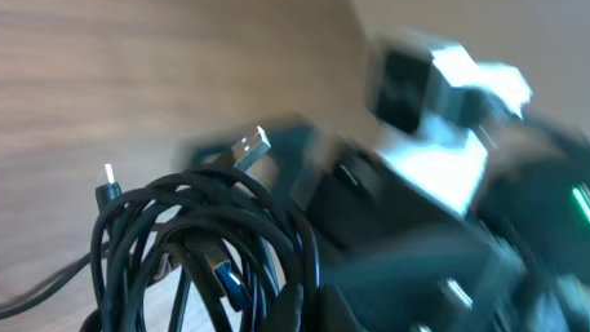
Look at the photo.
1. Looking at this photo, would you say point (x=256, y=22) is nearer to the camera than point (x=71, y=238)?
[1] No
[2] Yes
[1]
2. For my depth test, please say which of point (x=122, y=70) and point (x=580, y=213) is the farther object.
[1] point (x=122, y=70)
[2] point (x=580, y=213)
[1]
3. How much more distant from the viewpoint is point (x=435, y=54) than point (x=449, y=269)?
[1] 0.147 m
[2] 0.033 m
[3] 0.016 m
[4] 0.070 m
[2]
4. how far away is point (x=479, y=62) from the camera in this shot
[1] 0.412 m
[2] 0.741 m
[2]
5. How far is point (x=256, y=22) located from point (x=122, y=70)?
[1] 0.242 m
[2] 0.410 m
[1]
